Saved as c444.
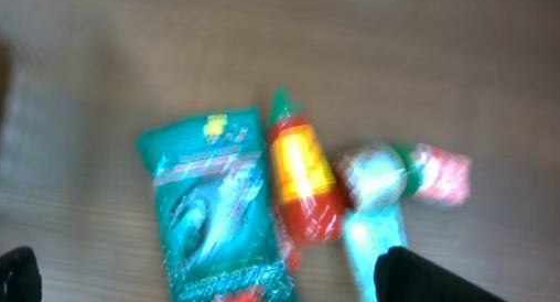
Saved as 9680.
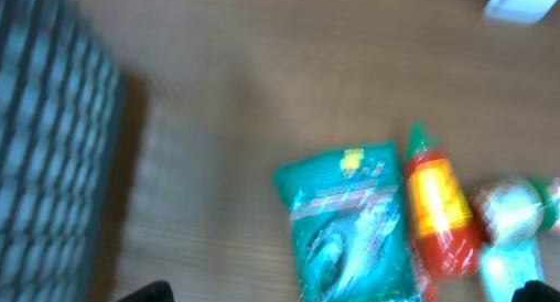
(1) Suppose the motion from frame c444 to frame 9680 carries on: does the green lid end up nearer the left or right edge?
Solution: Right
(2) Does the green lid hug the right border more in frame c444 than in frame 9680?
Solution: No
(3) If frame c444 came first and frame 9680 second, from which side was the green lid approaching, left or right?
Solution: Left
